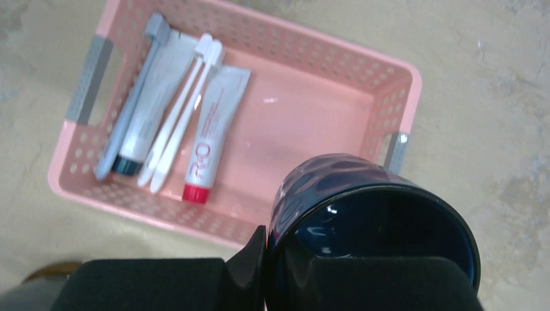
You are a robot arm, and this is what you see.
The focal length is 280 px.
Are the camera and pixel x=11, y=107 less than 20cm apart?
=> No.
Estimate the distance from the camera to pixel x=350, y=187.
=> 10.8cm.
depth from camera for pixel x=251, y=150
=> 33.3cm.
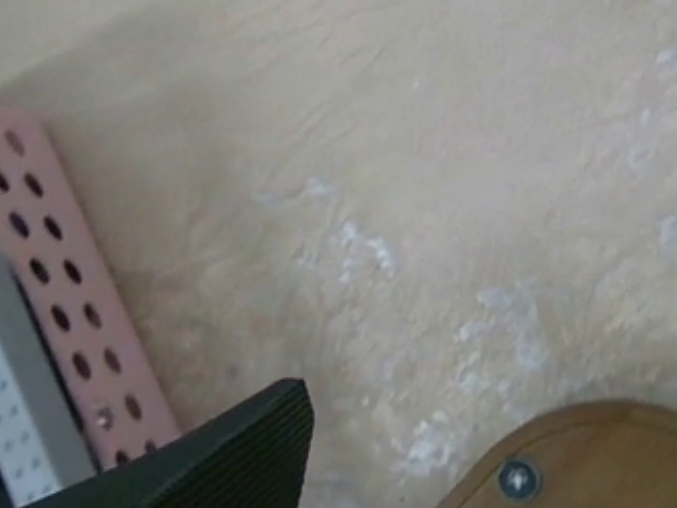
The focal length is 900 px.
Are the camera and pixel x=197, y=27 less than 20cm apart?
=> No.
Estimate the distance from the camera to pixel x=568, y=222.
=> 26.1cm.
depth from camera for pixel x=408, y=212
=> 27.9cm.
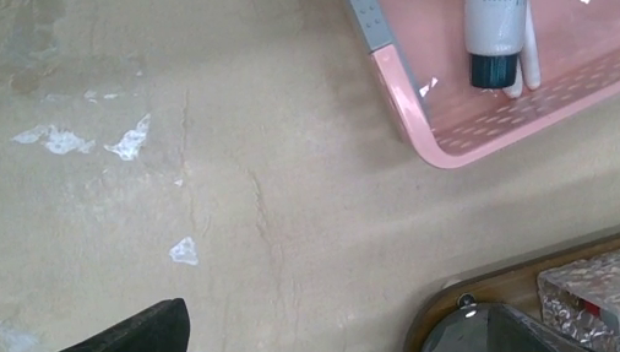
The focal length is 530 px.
Are the camera and pixel x=420, y=211 less than 70cm apart?
=> Yes.
Estimate the distance from the camera to pixel x=386, y=312.
=> 33.7cm.
depth from camera for pixel x=343, y=223
=> 33.1cm.
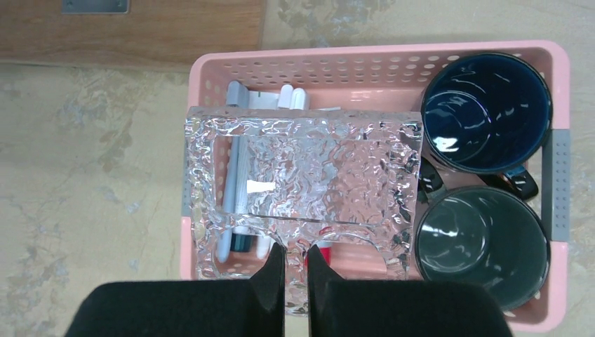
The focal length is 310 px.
Are the camera and pixel x=132, y=119 less than 20cm apart?
=> No.
Estimate the distance from the camera to pixel x=222, y=192.
=> 13.2cm.
depth from camera for pixel x=478, y=222
=> 28.7cm.
